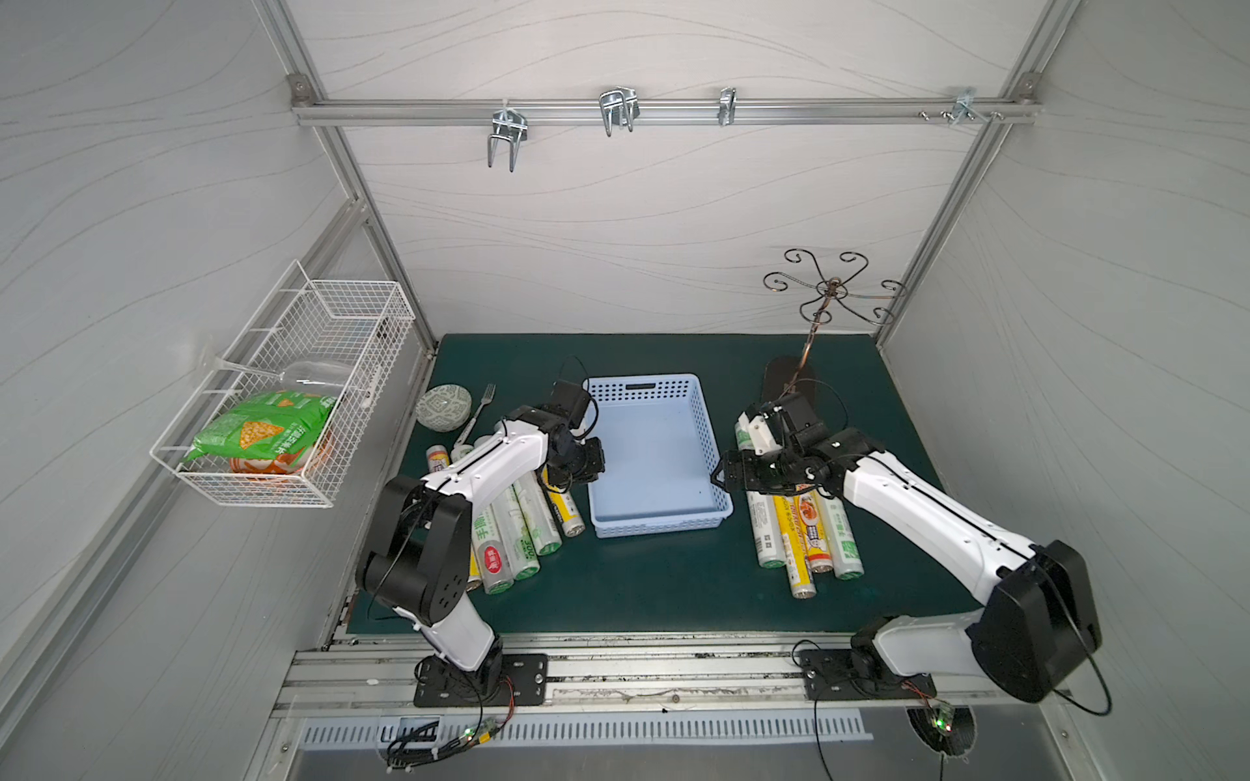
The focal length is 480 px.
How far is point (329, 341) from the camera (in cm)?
79.3
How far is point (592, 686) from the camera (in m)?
0.741
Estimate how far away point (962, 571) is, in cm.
46.8
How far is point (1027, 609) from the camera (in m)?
0.407
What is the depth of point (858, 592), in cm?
83.8
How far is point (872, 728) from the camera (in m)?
0.712
